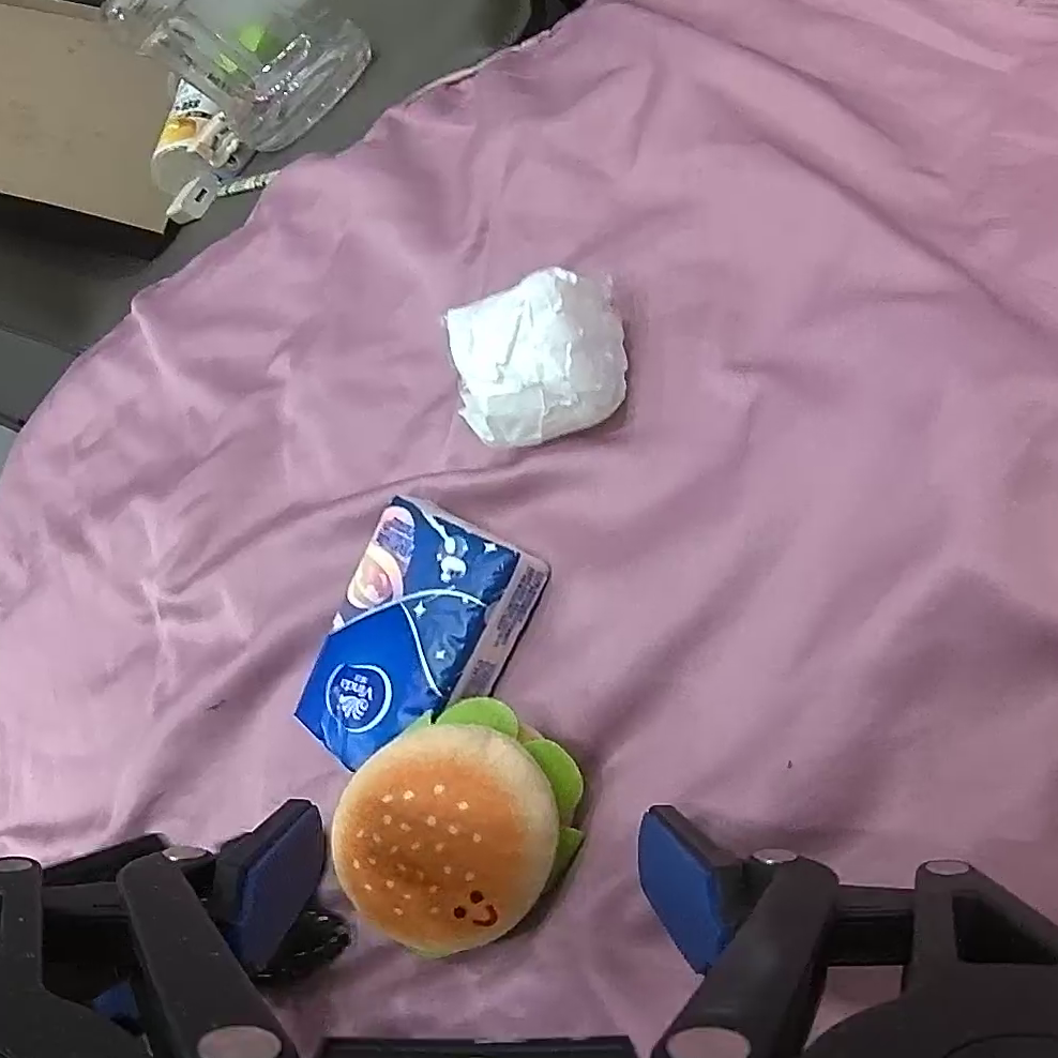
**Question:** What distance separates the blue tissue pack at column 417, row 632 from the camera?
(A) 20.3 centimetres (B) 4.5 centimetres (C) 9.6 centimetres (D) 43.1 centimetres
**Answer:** (A) 20.3 centimetres

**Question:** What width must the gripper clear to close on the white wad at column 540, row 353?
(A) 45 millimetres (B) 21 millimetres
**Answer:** (A) 45 millimetres

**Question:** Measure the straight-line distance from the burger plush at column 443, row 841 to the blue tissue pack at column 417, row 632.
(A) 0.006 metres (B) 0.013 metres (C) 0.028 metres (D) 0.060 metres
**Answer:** (D) 0.060 metres

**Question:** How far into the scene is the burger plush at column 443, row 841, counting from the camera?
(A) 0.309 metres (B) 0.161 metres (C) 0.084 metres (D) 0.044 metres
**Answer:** (B) 0.161 metres

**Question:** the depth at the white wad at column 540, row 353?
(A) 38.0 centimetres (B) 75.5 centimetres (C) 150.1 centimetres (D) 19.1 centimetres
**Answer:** (D) 19.1 centimetres

